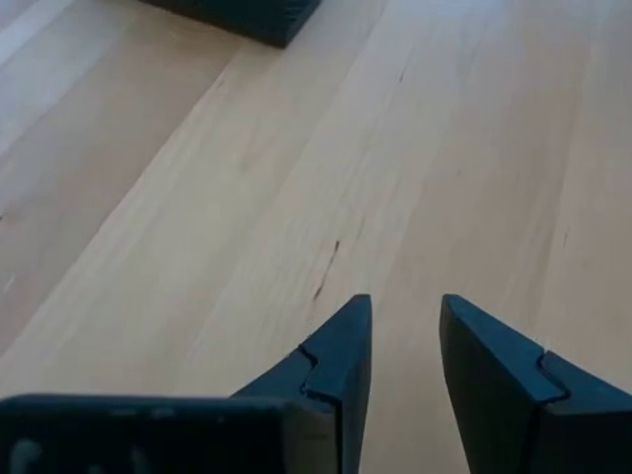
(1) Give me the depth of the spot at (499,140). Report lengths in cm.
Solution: 16.0 cm.
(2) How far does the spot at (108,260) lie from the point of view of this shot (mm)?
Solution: 139 mm.
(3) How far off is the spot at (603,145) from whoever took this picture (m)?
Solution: 0.158 m.
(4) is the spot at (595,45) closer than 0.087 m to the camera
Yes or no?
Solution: No.
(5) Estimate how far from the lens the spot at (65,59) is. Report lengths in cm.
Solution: 18.2 cm.
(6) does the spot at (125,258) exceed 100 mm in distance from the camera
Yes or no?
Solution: Yes.
